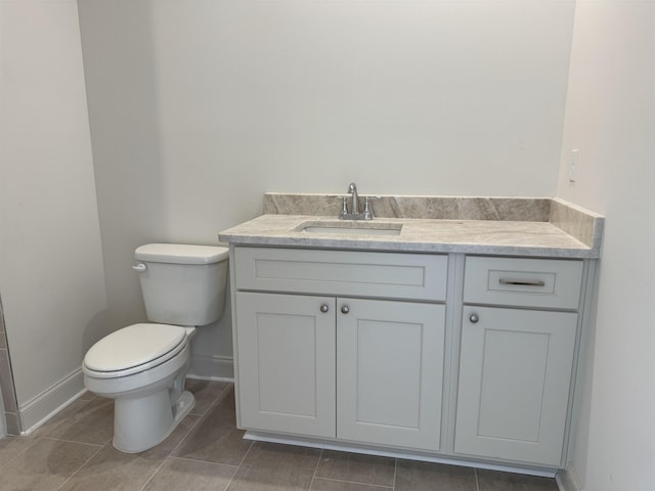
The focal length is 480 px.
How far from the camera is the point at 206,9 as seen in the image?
208 cm

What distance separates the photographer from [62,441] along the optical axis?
1.99m

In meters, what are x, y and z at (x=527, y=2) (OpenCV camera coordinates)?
(0.77, -0.93, 1.83)

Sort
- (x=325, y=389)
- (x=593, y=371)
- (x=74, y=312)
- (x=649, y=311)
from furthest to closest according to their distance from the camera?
(x=74, y=312)
(x=325, y=389)
(x=593, y=371)
(x=649, y=311)

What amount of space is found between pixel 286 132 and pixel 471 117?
0.79 metres

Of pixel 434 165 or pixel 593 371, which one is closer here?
pixel 593 371

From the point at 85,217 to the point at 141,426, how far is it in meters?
1.04

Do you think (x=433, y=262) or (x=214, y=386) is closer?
(x=433, y=262)

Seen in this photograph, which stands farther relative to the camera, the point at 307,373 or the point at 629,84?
the point at 307,373

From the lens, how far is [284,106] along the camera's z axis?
2102mm

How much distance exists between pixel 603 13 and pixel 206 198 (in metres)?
1.71

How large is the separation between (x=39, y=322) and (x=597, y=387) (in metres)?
2.18

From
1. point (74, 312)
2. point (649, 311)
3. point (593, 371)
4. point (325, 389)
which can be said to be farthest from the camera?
point (74, 312)

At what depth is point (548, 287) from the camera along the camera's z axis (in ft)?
5.08

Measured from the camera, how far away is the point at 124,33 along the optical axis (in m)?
2.17

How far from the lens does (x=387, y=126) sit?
80.0 inches

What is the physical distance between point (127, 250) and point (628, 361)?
216cm

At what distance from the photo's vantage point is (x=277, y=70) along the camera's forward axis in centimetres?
207

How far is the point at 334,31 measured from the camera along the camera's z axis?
1.99 metres

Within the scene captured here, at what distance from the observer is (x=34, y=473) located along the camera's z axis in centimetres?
180

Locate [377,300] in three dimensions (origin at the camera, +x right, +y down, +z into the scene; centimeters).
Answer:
(17, 19, 168)

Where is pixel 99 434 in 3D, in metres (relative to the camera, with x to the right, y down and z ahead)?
(-0.97, 0.81, 2.04)

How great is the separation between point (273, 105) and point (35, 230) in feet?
3.79
